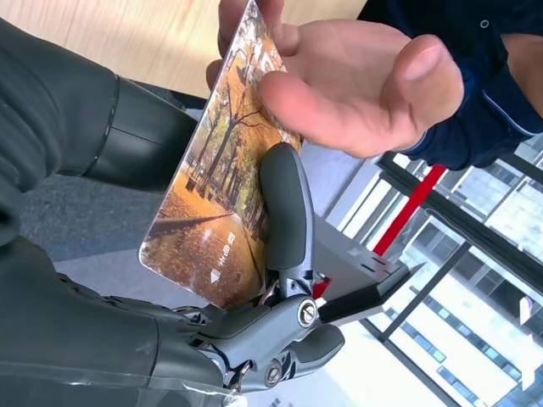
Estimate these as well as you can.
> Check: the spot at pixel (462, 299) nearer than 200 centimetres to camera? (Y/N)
N
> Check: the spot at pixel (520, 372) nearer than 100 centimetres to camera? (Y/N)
N
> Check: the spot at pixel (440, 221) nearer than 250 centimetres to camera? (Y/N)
N
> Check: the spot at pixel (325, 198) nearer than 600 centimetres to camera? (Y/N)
Y
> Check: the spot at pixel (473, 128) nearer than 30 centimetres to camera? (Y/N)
N
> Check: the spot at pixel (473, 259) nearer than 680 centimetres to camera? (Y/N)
Y
